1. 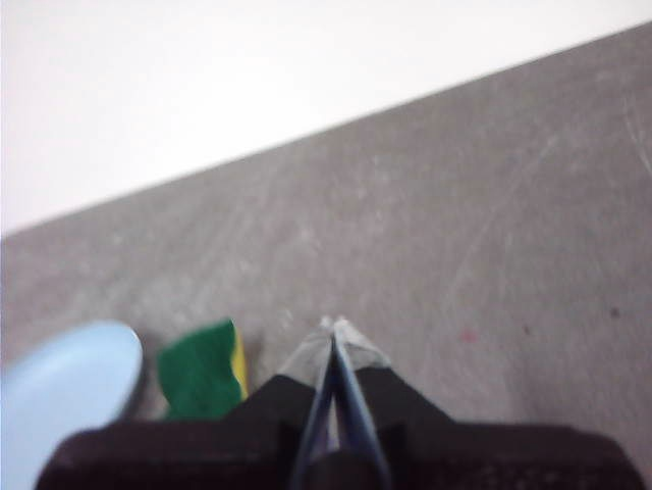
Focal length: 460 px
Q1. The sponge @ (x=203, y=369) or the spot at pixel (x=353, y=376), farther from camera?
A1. My answer is the sponge @ (x=203, y=369).

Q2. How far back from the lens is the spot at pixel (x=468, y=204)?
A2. Somewhere near 440 millimeters.

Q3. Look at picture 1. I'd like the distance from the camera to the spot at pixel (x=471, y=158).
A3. About 512 millimeters.

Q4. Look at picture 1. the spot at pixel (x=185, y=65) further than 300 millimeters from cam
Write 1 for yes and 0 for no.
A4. 1

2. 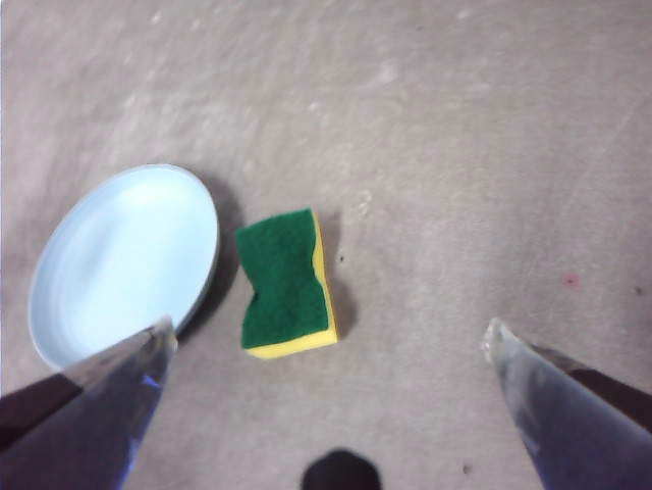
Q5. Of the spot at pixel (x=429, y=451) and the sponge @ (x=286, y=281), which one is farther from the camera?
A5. The farther one is the sponge @ (x=286, y=281).

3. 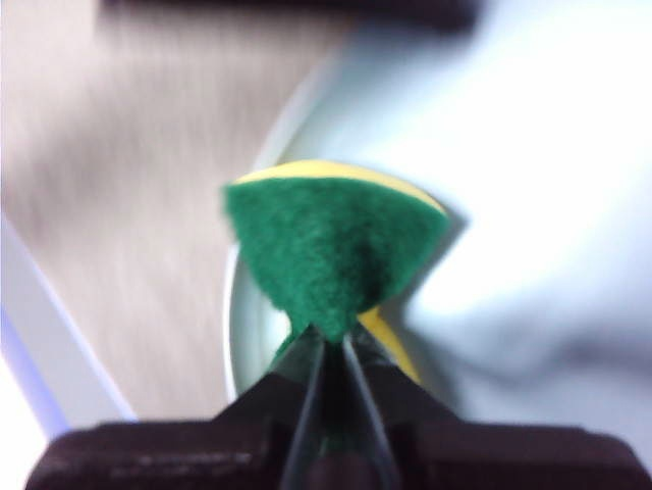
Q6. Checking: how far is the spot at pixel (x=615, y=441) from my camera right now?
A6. Estimated at 56 millimeters.

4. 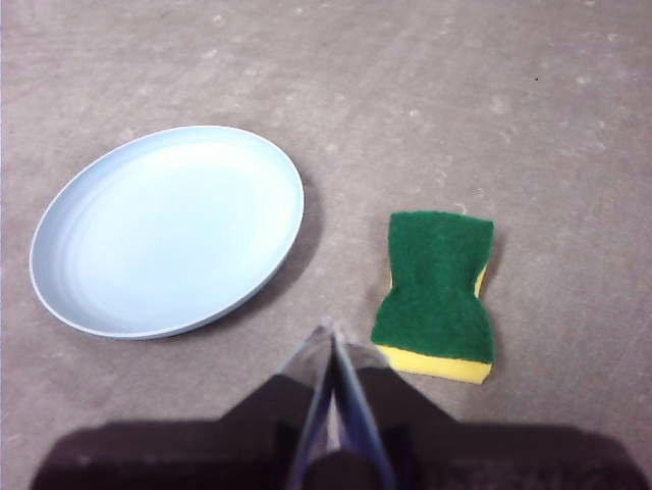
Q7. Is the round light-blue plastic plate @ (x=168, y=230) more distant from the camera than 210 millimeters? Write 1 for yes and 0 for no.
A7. 1

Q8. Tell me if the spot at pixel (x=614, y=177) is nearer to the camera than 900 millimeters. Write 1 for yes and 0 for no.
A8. 1

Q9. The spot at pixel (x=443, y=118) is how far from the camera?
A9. Approximately 415 millimeters.

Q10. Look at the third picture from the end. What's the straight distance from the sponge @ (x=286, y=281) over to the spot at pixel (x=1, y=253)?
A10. roughly 390 millimeters

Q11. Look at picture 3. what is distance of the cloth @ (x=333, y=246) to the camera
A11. That's 138 millimeters.

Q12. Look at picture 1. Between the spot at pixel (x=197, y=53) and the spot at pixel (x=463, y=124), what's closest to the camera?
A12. The nearer one is the spot at pixel (x=463, y=124).

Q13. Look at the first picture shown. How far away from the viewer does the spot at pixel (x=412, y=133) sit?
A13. Maybe 631 millimeters.

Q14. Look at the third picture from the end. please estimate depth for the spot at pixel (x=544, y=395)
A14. It's about 106 millimeters away.

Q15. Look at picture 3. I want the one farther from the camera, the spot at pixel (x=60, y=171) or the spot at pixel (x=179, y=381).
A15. The more distant is the spot at pixel (x=60, y=171).

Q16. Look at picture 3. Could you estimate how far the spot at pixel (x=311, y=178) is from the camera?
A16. 157 millimeters or so.

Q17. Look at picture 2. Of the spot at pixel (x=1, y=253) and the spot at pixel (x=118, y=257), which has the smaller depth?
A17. The spot at pixel (x=118, y=257) is closer to the camera.

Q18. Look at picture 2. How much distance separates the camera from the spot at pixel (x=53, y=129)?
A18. Somewhere near 584 millimeters.

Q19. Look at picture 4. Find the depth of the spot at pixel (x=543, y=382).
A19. It's roughly 266 millimeters from the lens.

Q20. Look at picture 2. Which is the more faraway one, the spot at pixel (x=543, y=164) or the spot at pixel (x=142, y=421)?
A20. I'd go with the spot at pixel (x=543, y=164).

